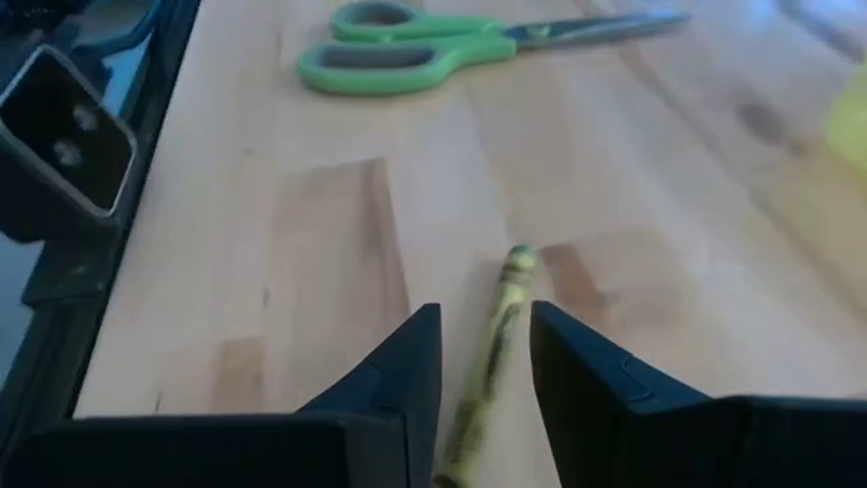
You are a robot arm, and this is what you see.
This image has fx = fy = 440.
With a depth crop keeping only points closer than some threshold, which of the yellow-green crayon at (468,439) or the scissors at (398,49) could be kept while the other is removed? Answer: the yellow-green crayon
Were both items moved onto the same ray from the camera without changing their distances, which would be the occluded one, the yellow-green crayon at (468,439) or the scissors at (398,49)? Answer: the scissors
